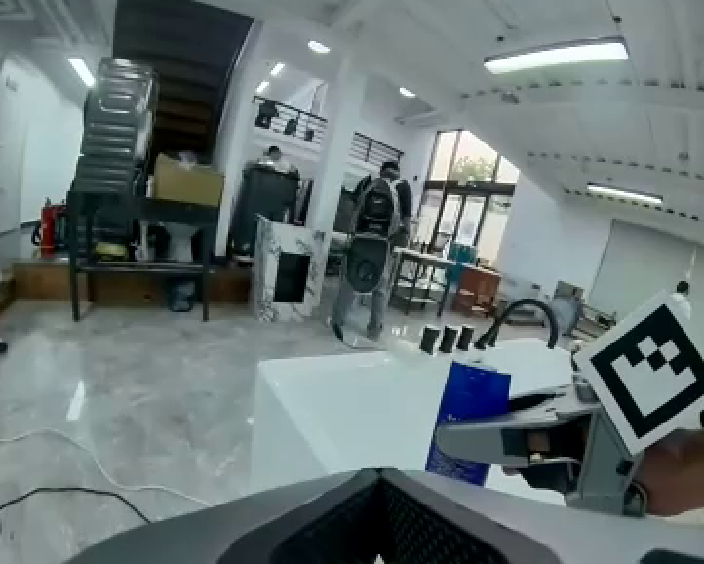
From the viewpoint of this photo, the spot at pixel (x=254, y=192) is 2.761 m away.
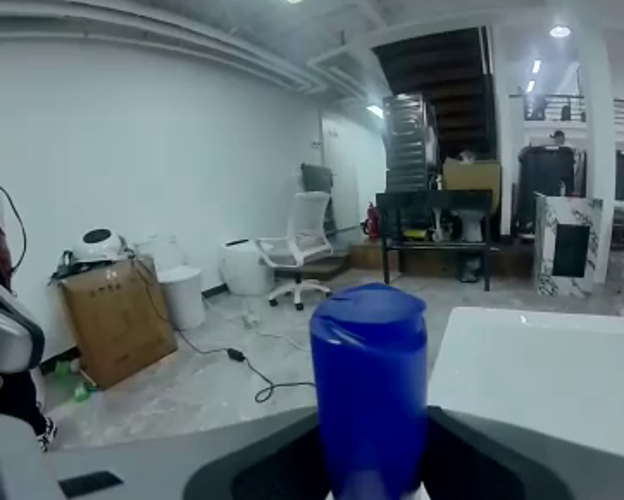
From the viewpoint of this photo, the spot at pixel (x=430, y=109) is 2.663 m away.
